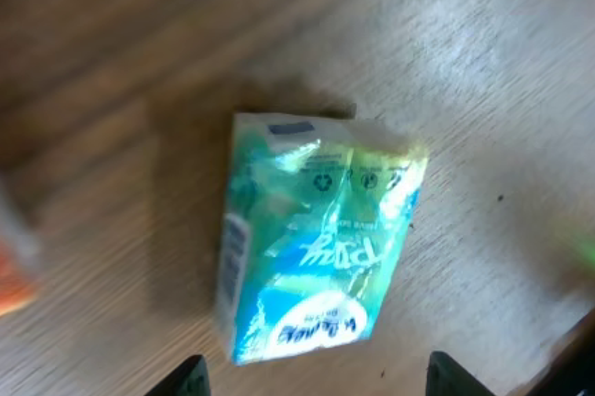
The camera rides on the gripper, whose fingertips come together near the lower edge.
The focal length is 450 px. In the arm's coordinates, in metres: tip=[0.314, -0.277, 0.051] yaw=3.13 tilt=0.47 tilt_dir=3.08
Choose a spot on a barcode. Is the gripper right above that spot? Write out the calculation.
Barcode: at (234, 233)
Spot straight below the gripper: (261, 292)
Offset right in the picture ≈ -0.002 m
Offset up in the picture ≈ 0.012 m
Picture right, in the arm's axes = (cos(yaw), sin(yaw)) = (cos(3.13), sin(3.13)) = (-1.000, 0.012)
Picture up, in the arm's axes = (-sin(yaw), cos(yaw)) = (-0.012, -1.000)
Move = offset right × picture right + offset up × picture up = -0.002 × (-1.000, 0.012) + 0.012 × (-0.012, -1.000) = (0.002, -0.012) m
Target = tip + move = (0.314, -0.277) + (0.002, -0.012) = (0.316, -0.289) m
Length of the move = √(0.002² + (-0.012)²) = 0.012 m
Lined up (within 0.02 m)? 0.012 < 0.02, so yes
